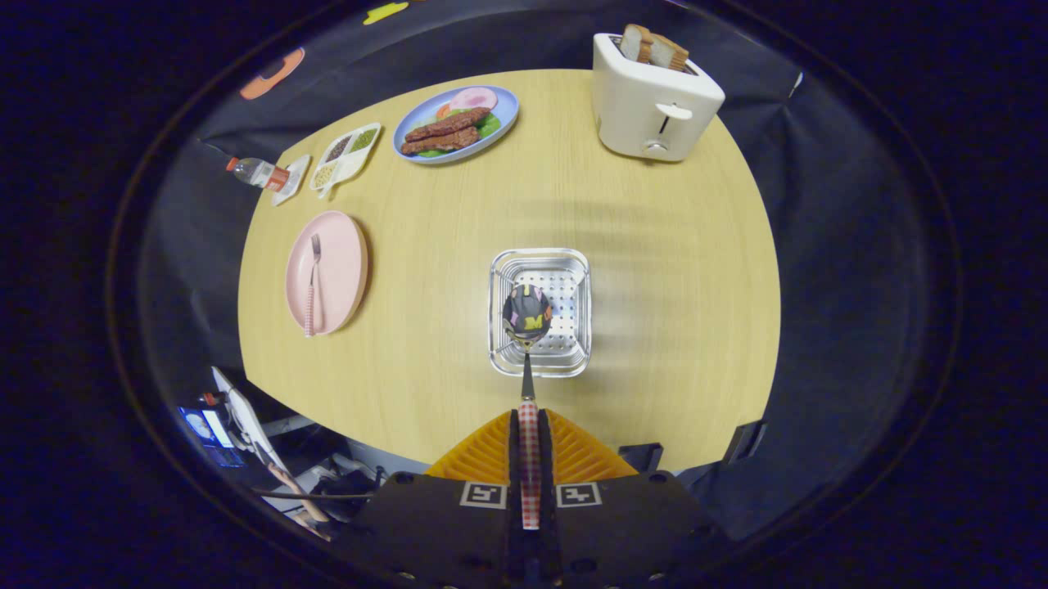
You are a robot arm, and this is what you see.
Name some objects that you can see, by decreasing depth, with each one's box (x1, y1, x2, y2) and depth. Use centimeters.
1. white divided tray: [309, 123, 382, 196]; 32.3 cm
2. pink plate: [286, 211, 368, 335]; 31.7 cm
3. silver metal basket: [488, 248, 592, 378]; 28.4 cm

